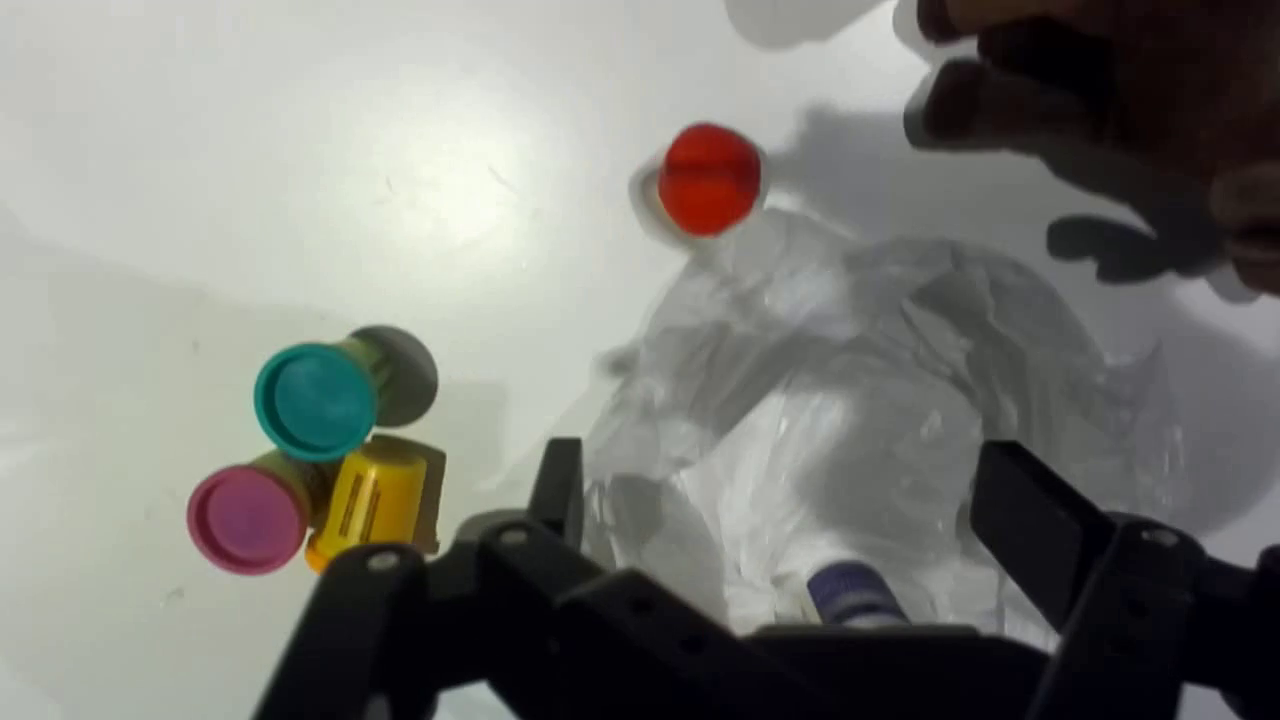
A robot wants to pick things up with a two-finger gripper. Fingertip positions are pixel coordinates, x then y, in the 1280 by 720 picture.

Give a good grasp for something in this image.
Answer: [[828, 378], [871, 199]]

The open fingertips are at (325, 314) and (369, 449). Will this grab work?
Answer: Yes

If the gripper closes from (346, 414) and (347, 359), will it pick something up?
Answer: No

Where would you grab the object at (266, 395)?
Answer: [[291, 320], [390, 448]]

